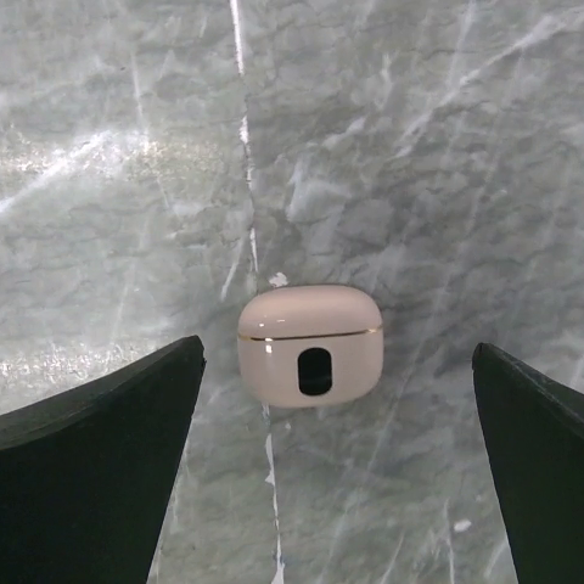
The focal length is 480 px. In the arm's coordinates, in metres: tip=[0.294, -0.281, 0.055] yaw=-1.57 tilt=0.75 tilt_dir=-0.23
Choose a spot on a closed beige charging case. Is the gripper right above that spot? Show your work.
Closed beige charging case: at (310, 361)
Spot straight below the gripper: (328, 335)
Error right in the image ≈ -0.006 m
Error up in the image ≈ -0.009 m
Image right, in the arm's axes = (cos(yaw), sin(yaw)) = (cos(-1.57), sin(-1.57)) = (0.001, -1.000)
Image up, in the arm's axes = (-sin(yaw), cos(yaw)) = (1.000, 0.001)
Move = error right × image right + error up × image up = -0.006 × (0.001, -1.000) + (-0.009) × (1.000, 0.001) = (-0.009, 0.006) m
Target = tip + move = (0.294, -0.281) + (-0.009, 0.006) = (0.285, -0.275) m
Length of the move = √((-0.009)² + 0.006²) = 0.011 m
Lined up (within 0.02 m)? 0.011 < 0.02, so yes
